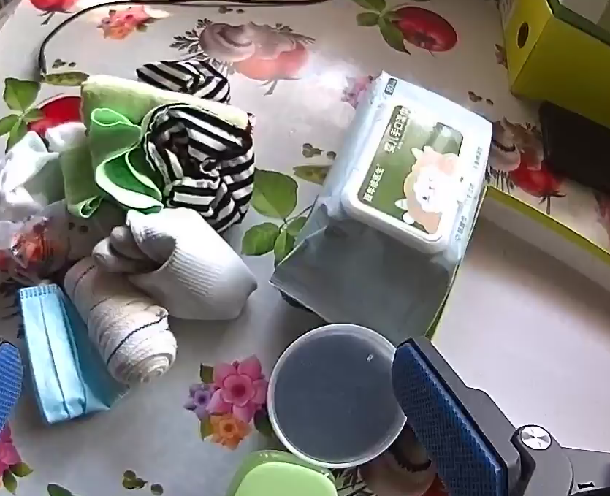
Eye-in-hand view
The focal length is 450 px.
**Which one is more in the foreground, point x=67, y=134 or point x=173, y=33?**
Point x=67, y=134

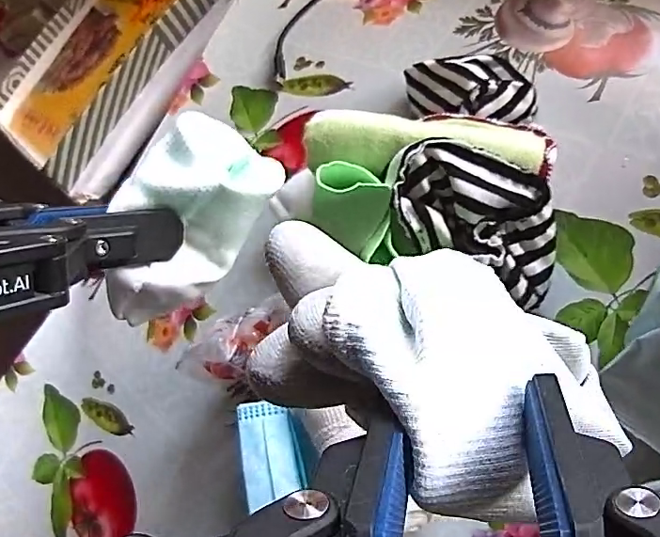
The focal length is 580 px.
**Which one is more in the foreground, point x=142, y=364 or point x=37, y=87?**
Point x=142, y=364

